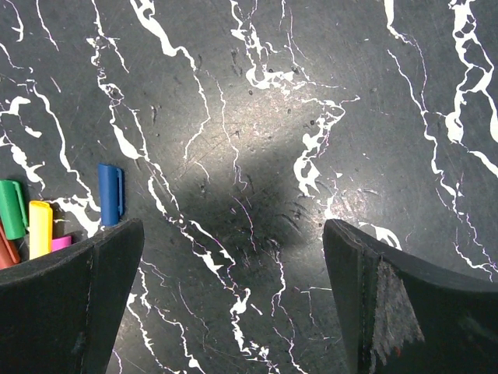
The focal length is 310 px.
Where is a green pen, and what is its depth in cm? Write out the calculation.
Position in the image: (12, 209)
Edges: (14, 181), (14, 239)
Apparent span = 239 − 181 = 58 px
Real span ≈ 4.0 cm
Depth = focal length × real span / apparent span = 310 × 4.0 / 58 = 21.4 cm
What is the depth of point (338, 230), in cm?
12.6
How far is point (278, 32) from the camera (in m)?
0.200
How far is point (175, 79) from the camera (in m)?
0.204
